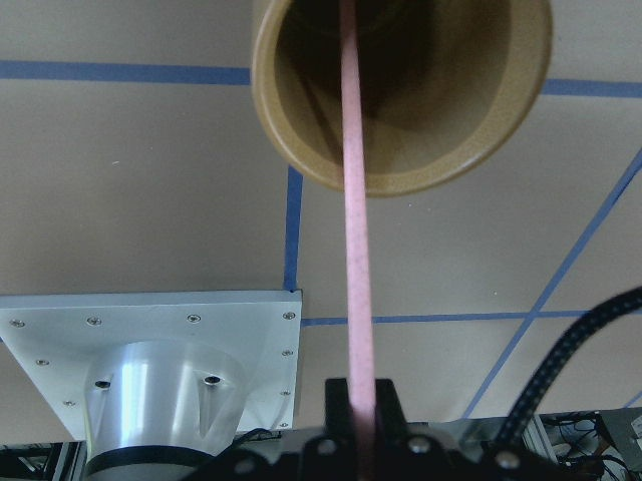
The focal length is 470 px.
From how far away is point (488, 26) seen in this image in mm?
156

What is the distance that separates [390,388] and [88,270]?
288 mm

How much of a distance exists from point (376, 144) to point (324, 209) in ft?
0.529

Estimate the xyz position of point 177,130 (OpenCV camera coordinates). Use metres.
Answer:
(-0.087, -0.065, 0.277)

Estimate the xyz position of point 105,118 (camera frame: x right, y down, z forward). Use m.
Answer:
(-0.124, -0.070, 0.267)

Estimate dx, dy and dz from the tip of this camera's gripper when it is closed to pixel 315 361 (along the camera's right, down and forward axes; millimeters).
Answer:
(-20, 67, 322)

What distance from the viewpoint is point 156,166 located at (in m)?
0.294

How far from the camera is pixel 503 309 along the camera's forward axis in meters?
0.445

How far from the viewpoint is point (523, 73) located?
140 mm

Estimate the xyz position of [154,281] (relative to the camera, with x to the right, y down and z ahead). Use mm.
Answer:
(-134, 32, 371)

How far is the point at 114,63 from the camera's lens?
24.4cm

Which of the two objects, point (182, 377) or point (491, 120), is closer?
point (491, 120)

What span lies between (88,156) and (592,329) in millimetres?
280

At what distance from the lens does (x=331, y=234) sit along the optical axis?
352 mm

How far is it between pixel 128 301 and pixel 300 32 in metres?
0.268

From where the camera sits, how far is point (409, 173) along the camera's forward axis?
0.521ft

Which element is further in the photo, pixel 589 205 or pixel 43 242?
pixel 589 205

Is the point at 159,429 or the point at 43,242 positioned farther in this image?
the point at 159,429

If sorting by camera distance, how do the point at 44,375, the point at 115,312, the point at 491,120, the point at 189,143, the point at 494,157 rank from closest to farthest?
the point at 491,120 < the point at 189,143 < the point at 494,157 < the point at 115,312 < the point at 44,375

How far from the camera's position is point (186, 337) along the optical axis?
41.4 centimetres

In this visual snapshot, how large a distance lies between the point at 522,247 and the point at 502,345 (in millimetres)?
156

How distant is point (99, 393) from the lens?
1.329ft

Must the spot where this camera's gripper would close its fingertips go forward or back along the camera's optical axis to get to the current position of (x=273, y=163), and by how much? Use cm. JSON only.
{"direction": "forward", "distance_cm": 14.0}

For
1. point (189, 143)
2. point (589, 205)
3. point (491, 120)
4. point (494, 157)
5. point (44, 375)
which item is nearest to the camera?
point (491, 120)

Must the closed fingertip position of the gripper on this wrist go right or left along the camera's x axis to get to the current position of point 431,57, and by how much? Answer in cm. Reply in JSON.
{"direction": "right", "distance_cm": 3.3}

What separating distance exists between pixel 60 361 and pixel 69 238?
15.7cm

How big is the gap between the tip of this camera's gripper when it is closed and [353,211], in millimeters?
68
